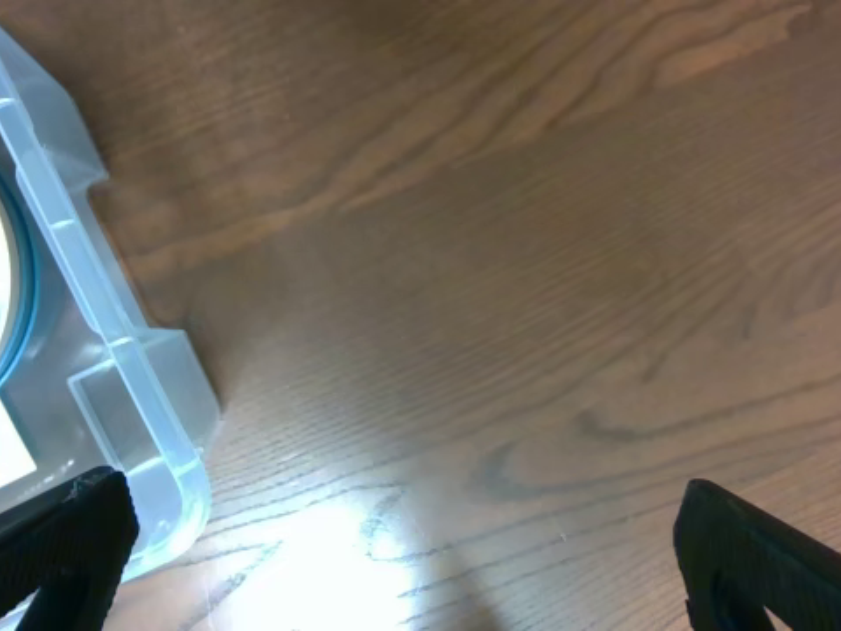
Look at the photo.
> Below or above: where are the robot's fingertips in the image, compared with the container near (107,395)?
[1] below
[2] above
1
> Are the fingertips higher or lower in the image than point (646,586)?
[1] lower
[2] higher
2
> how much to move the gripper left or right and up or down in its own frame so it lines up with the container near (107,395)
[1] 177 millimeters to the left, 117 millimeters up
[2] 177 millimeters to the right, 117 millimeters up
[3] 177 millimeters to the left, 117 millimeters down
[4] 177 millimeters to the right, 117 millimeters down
3
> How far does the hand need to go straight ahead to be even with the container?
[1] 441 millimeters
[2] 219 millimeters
2
